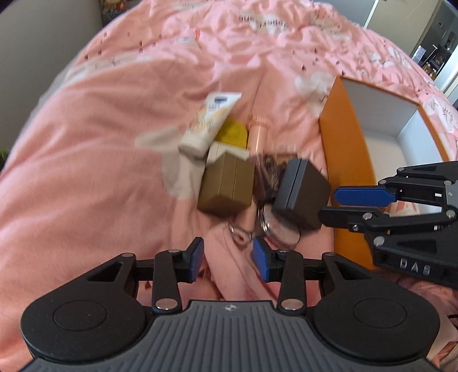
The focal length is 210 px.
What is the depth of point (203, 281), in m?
0.200
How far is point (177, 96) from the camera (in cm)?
30.8
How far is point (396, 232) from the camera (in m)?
0.101
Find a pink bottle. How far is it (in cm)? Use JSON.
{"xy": [257, 133], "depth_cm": 31.6}
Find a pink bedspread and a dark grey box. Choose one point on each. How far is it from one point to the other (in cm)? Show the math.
Pink bedspread: at (114, 143), depth ≈ 19.6 cm
Dark grey box: at (300, 193), depth ≈ 25.0 cm
Offset across the image ≈ 21.3 cm
Depth offset = 25.0 − 19.6 = 5.4 cm
Straight-line distance = √(offset across the image² + depth offset²) = √(21.3² + 5.4²) = 22.0 cm
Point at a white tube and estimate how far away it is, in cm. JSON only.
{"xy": [210, 124], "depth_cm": 27.5}
